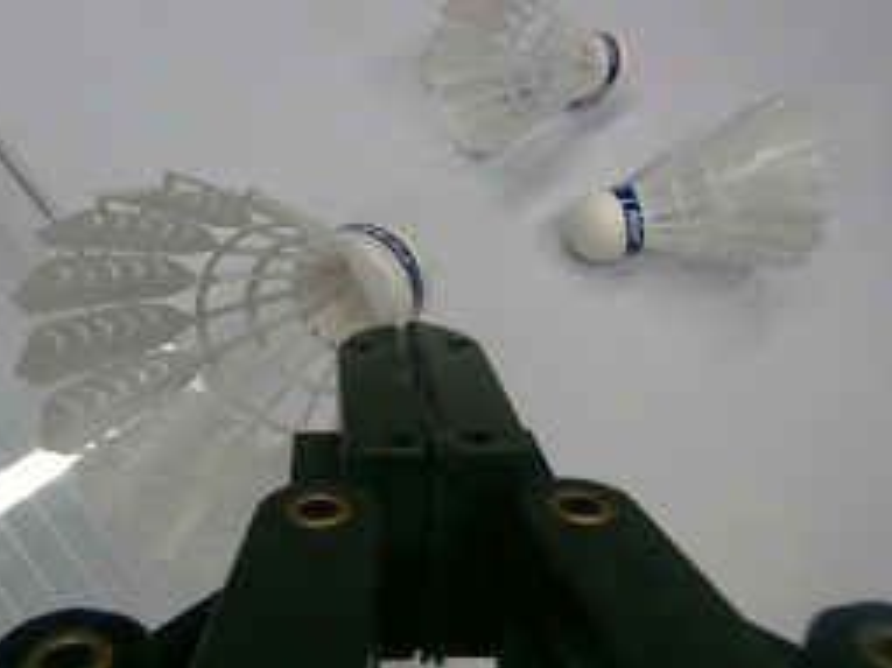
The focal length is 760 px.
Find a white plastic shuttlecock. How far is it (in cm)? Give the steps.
Pixel: (729, 201)
Opposite edges: (676, 152), (737, 262)
Apparent size = √((737 - 676)² + (262 - 152)²) = 126 px
Actual size ≈ 4.6 cm
Depth = focal length · actual size / apparent size = 760 · 4.6 / 126 = 27.7 cm
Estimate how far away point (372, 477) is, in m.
0.086
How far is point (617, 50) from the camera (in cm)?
30.0
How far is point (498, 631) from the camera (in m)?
0.087
